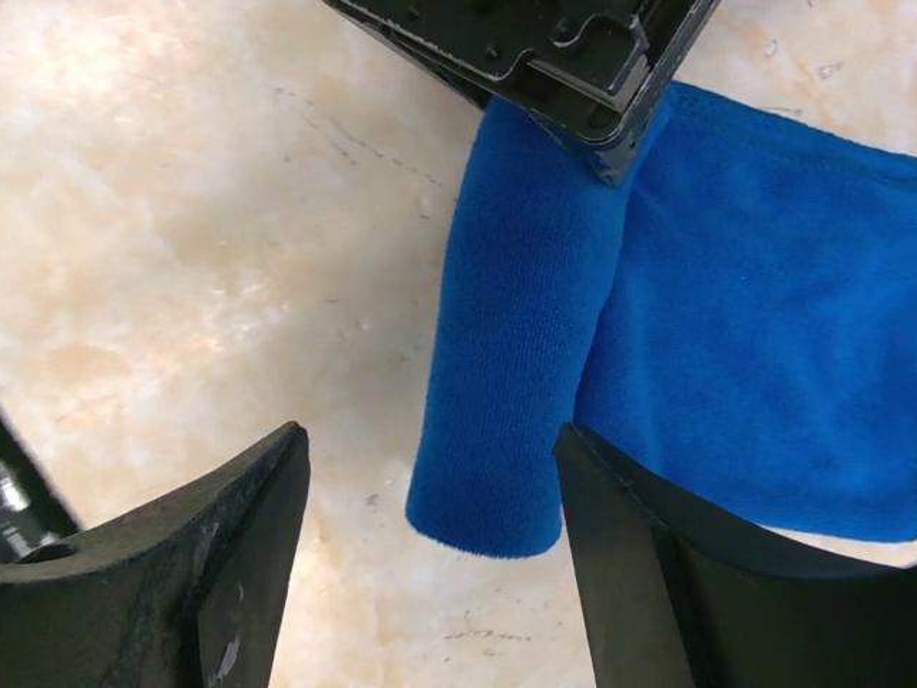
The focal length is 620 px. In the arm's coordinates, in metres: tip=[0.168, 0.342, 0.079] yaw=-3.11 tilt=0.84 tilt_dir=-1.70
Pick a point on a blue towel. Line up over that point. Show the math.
Blue towel: at (719, 308)
Going straight down, the gripper lands at: (421, 416)
Error right in the picture ≈ 0.108 m
Error up in the picture ≈ 0.031 m
Picture right, in the arm's axes = (cos(yaw), sin(yaw)) = (cos(-3.11), sin(-3.11)) = (-1.000, -0.032)
Picture up, in the arm's axes = (-sin(yaw), cos(yaw)) = (0.032, -1.000)
Move = error right * picture right + error up * picture up = 0.108 * (-1.000, -0.032) + 0.031 * (0.032, -1.000) = (-0.107, -0.034) m
New position = tip + move = (0.168, 0.342) + (-0.107, -0.034) = (0.061, 0.308) m
Length of the move = sqrt((-0.107)^2 + (-0.034)^2) = 0.112 m
Lined up already (within 0.02 m)? 0.112 >= 0.02, so no
